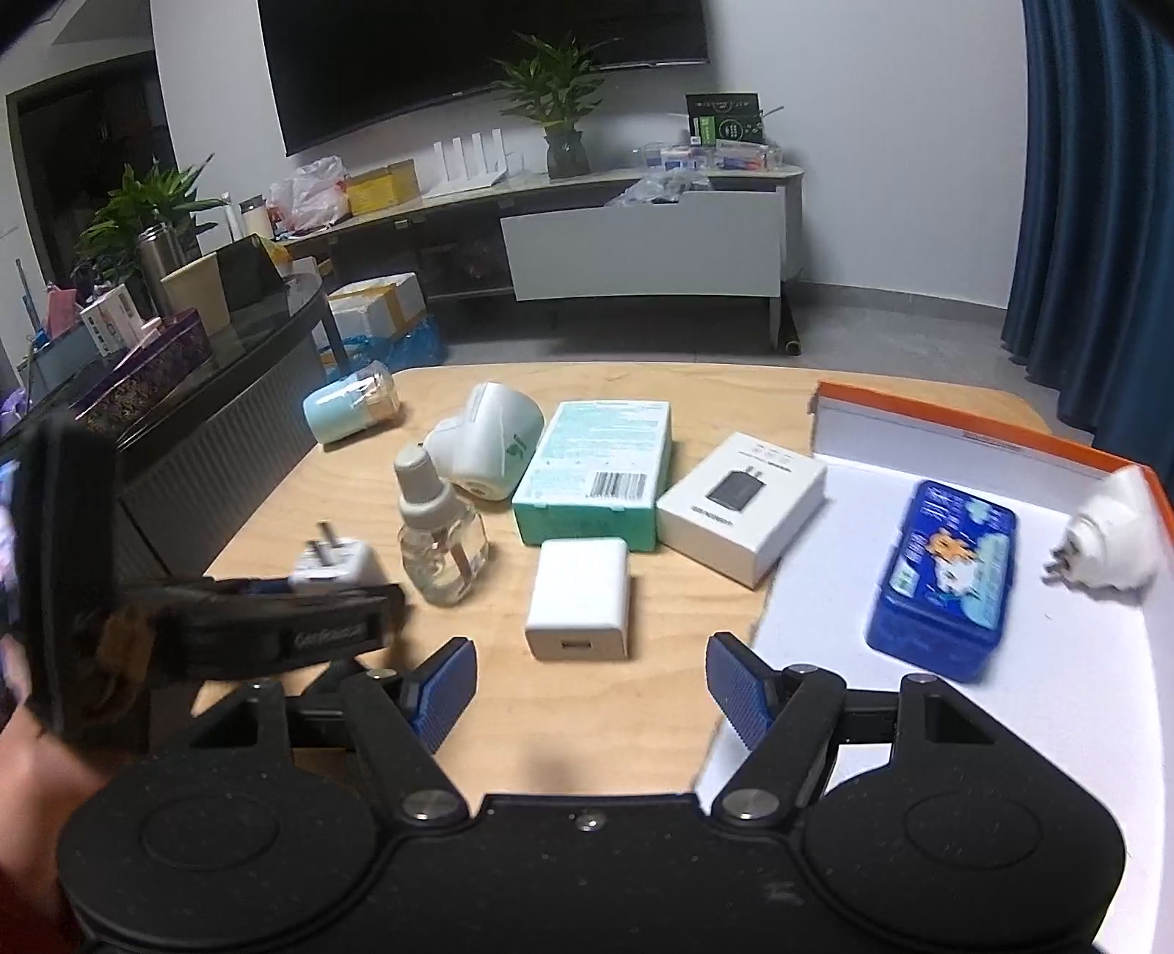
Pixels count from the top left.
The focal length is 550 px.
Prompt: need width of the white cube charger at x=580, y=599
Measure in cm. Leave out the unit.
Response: 4.1

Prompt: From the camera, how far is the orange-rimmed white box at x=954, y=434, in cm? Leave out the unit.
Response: 25.7

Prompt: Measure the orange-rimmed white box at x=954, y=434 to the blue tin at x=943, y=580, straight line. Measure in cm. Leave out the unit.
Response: 11.7

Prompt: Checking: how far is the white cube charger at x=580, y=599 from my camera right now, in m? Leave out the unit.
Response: 0.219

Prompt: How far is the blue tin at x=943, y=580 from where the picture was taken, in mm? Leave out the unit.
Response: 188

